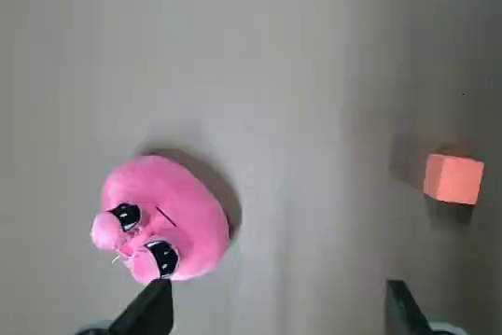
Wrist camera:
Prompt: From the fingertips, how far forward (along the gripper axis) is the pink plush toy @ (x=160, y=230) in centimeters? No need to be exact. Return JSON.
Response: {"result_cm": 28}

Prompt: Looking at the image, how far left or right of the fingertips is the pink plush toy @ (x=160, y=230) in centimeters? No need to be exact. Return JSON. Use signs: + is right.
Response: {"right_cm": -17}

